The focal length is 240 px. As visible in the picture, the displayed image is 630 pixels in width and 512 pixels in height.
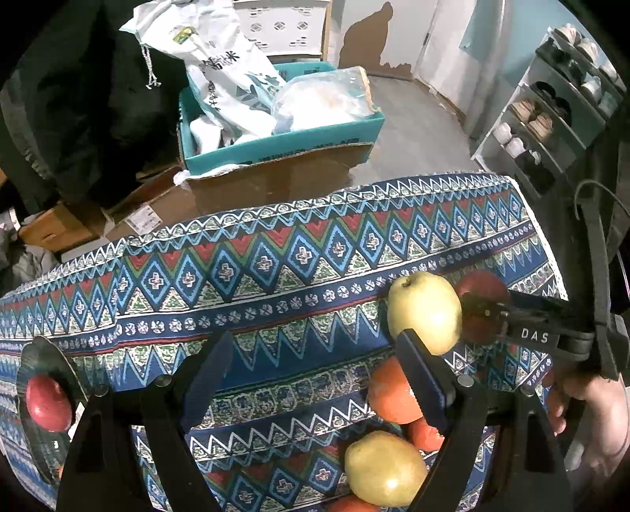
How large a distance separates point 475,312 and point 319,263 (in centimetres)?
14.9

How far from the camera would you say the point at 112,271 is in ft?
0.636

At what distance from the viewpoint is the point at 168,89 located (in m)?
0.293

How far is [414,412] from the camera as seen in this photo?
0.149 m

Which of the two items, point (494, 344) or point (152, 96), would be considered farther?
point (152, 96)

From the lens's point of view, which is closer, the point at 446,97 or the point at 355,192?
the point at 355,192

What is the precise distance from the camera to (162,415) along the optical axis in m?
0.053

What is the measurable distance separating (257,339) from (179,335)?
0.229 feet

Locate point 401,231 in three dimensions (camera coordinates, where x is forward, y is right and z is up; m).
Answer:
(0.252, 0.097, 0.037)

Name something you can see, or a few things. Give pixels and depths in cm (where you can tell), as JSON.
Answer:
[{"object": "yellow pear", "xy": [384, 466], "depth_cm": 12.4}, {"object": "shoe rack", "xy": [551, 117]}, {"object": "teal box", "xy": [284, 138], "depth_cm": 32.4}, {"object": "yellow apple", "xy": [423, 310], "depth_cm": 17.4}, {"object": "glass bowl", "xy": [43, 354]}, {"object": "small red apple", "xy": [47, 401]}]

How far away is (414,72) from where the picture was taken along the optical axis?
118.5 cm

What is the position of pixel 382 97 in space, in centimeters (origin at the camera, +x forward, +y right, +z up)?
(106.5, 38.4, 93.7)

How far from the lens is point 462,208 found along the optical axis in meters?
0.274

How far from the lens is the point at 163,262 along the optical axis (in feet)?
0.640

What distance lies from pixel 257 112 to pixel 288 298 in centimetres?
33.0

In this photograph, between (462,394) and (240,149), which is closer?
(462,394)

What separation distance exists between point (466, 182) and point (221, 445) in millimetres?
421

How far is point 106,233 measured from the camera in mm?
595
